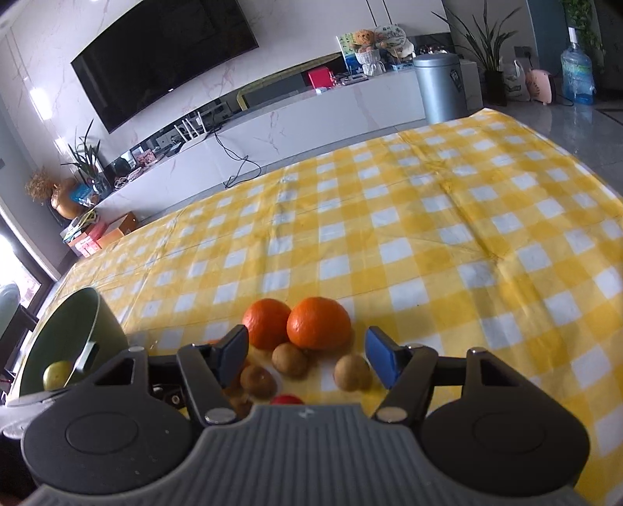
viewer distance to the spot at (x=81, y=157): 5.4 feet
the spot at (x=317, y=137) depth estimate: 5.1 feet
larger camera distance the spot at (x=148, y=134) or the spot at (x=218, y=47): the spot at (x=148, y=134)
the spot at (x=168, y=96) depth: 5.0 feet
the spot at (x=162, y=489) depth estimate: 0.1 feet
